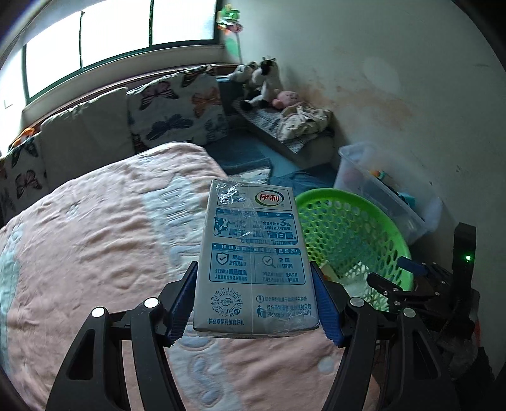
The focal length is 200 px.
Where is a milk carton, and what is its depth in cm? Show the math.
Position in the image: (253, 256)
Endpoints: (199, 257), (308, 257)
Span in pixels = 308 - 199 = 109 px
True span ≈ 6.3 cm
Distance = focal length · true span / span in pixels = 200 · 6.3 / 109 = 11.6 cm
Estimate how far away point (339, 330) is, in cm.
6.4
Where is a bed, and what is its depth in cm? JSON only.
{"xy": [95, 237], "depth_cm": 25.2}
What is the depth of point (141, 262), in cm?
23.9
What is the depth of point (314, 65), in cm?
81.0
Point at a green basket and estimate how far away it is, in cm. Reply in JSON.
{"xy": [357, 231], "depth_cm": 39.5}
